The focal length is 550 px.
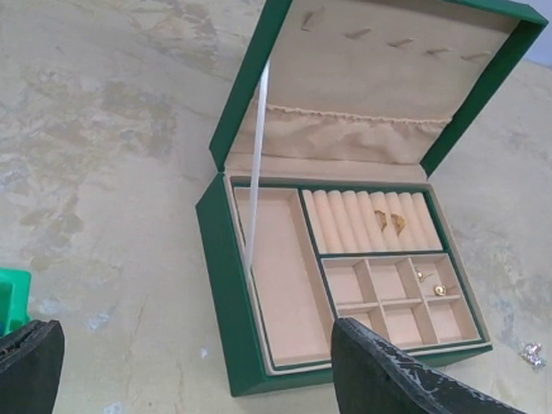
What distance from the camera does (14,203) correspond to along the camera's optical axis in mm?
411

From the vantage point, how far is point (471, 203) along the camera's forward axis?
0.67 meters

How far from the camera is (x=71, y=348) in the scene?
1.238 ft

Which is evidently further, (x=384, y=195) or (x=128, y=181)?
(x=384, y=195)

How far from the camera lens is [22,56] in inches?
18.93

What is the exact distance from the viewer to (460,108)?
0.52m

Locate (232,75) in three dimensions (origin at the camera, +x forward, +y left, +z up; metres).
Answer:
(0.591, 0.049, 0.140)

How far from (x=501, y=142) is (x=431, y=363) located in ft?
1.27

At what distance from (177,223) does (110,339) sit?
0.396 ft

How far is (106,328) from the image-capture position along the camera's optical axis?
15.60 inches

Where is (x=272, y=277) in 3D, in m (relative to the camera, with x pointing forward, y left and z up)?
(0.435, 0.004, -0.057)

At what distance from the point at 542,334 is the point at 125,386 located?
1.504 ft

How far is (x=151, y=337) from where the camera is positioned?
409 mm

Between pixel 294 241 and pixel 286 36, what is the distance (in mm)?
162

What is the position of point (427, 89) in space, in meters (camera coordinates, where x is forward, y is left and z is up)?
(0.486, -0.127, 0.100)

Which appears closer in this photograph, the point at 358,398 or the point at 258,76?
the point at 358,398

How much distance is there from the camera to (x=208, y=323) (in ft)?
1.43

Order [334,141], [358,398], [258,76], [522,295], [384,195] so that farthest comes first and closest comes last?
[522,295], [384,195], [334,141], [258,76], [358,398]

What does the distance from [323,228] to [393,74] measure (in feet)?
0.45

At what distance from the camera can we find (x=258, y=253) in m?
0.44

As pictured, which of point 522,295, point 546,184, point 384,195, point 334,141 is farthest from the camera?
point 546,184

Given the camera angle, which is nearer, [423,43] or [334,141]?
[423,43]

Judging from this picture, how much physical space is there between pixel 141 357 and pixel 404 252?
0.808ft
